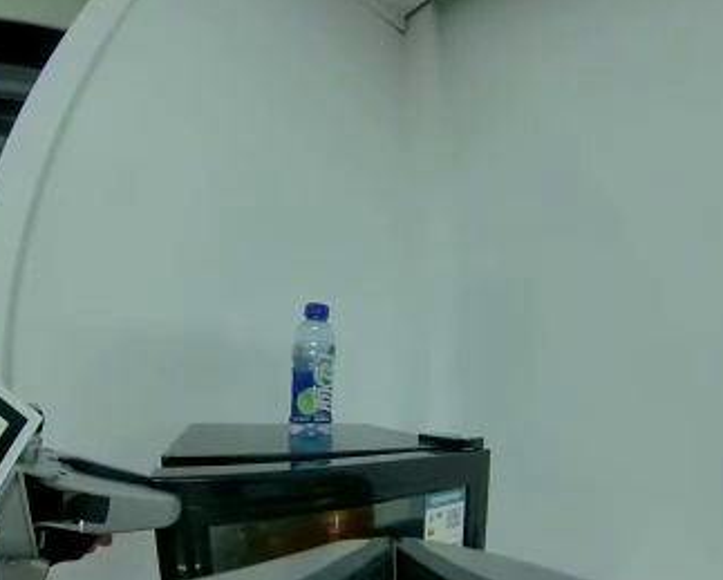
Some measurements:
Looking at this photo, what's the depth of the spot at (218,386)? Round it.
Roughly 66 centimeters.
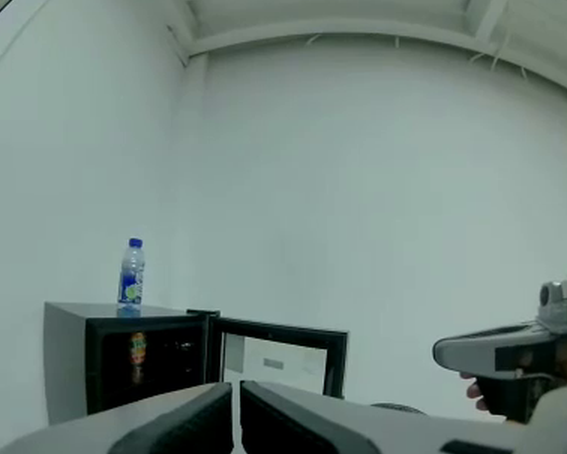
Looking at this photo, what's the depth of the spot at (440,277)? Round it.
Roughly 93 centimeters.
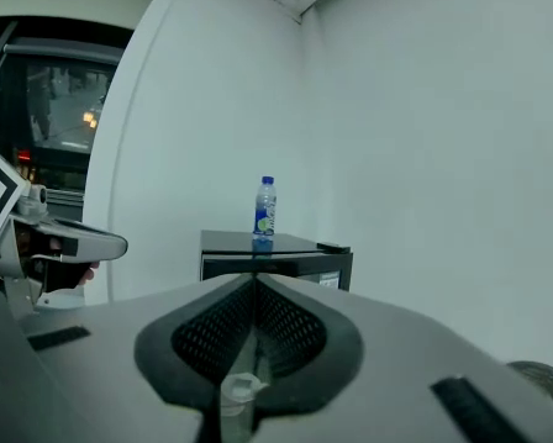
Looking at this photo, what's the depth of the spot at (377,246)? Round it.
Roughly 79 centimeters.
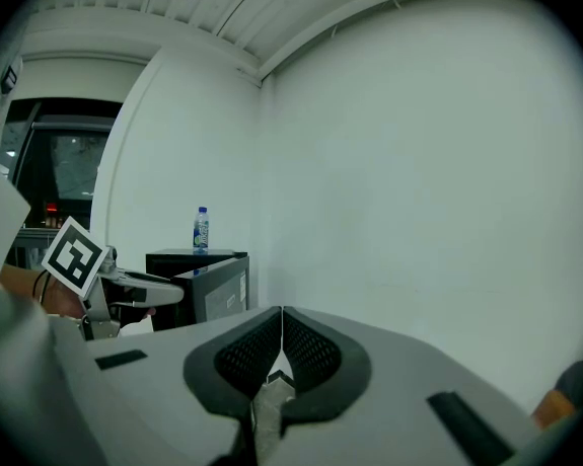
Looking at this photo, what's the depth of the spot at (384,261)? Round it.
Roughly 56 centimeters.
